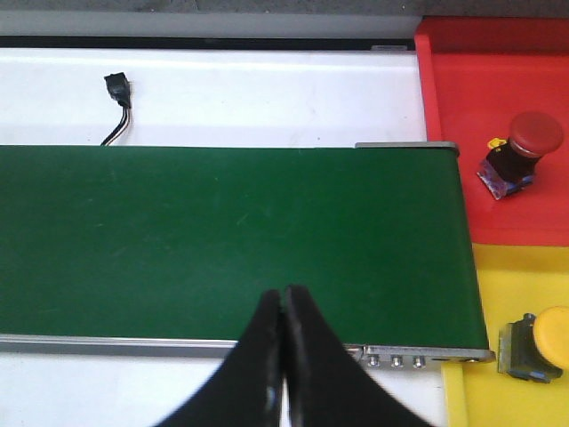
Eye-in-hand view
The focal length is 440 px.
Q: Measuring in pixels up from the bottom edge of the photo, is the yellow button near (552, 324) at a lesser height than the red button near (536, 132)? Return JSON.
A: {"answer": "yes"}
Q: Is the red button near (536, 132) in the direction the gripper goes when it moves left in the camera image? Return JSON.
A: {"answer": "no"}
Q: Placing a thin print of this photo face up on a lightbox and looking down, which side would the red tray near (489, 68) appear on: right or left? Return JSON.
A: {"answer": "right"}
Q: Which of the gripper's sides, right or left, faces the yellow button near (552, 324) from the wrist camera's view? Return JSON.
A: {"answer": "right"}
